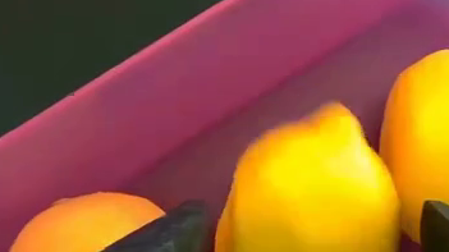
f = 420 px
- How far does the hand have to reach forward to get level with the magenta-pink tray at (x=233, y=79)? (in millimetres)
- About 44 millimetres.
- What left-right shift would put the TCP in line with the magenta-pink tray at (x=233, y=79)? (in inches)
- Left: 0.8 inches.
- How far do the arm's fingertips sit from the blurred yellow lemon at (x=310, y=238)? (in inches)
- About 0.3 inches.
